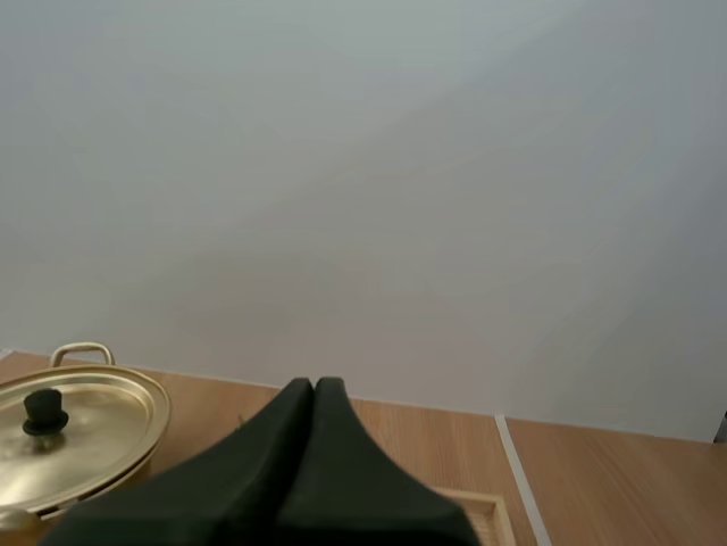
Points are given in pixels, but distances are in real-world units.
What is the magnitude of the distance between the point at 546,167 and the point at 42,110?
0.515 m

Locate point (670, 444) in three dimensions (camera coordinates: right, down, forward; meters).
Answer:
(0.355, 0.196, 0.512)

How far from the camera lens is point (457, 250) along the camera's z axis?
18.48 inches

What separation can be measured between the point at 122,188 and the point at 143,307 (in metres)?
0.140

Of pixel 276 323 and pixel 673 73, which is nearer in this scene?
pixel 673 73

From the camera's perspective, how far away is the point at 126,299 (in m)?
0.515

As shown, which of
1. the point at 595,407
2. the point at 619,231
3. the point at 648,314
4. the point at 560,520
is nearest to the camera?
the point at 560,520

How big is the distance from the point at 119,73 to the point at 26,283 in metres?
0.277

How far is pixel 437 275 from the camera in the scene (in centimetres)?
48.0

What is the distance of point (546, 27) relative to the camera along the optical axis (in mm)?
394

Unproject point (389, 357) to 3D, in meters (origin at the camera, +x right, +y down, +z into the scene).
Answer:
(0.024, 0.094, 0.517)

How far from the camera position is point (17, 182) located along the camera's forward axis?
47.5cm

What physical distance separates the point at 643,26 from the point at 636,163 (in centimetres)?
12.0

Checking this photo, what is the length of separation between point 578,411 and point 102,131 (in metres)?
0.616

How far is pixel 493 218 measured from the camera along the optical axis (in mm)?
455

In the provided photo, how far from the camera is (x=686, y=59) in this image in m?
0.396

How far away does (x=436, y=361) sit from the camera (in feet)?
1.687

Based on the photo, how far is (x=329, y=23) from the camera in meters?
0.404

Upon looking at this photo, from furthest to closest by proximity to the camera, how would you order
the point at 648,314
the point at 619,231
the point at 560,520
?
the point at 648,314 > the point at 619,231 > the point at 560,520

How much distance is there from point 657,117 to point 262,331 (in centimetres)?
46.4

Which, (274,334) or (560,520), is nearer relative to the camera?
(560,520)

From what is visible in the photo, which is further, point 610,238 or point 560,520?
point 610,238

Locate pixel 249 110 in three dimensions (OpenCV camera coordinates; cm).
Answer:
(-11.8, -16.5, 43.4)
